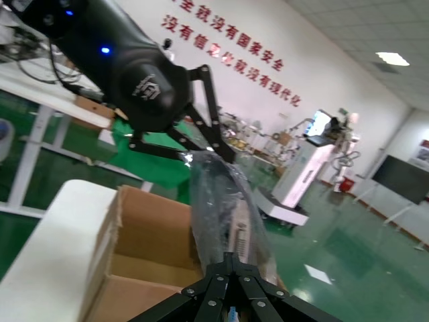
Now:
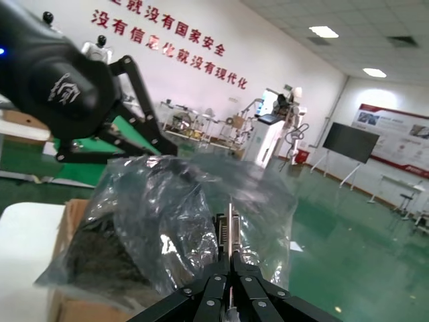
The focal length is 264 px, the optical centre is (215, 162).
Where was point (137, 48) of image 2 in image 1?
[198, 54]
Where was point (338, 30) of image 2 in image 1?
[409, 59]
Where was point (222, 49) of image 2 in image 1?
[280, 64]
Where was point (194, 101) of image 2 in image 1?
[243, 112]
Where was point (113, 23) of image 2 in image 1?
[181, 28]
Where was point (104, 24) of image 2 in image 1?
[172, 28]
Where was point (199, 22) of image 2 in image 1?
[263, 36]
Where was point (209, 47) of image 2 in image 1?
[267, 60]
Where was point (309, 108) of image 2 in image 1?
[363, 136]
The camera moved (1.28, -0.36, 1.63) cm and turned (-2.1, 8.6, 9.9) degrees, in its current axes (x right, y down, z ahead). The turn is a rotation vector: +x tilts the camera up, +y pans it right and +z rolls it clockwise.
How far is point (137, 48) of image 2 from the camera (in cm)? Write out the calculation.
Match in image 1: (198, 54)
Lens distortion: small
With the camera's turn undone = (198, 54) rotated by (2.1, -8.6, -9.9) degrees = (137, 48)
Parallax in x = 137 - 137 = 0 px, too small to triangulate
Depth by eye ~ 503.6 cm
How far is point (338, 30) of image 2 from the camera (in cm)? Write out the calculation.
Match in image 1: (409, 59)
Lens distortion: small
With the camera's turn undone = (409, 59) rotated by (2.1, -8.6, -9.9) degrees = (337, 31)
Parallax in x = 337 - 338 = -1 px, too small to triangulate
Depth by eye ~ 514.7 cm
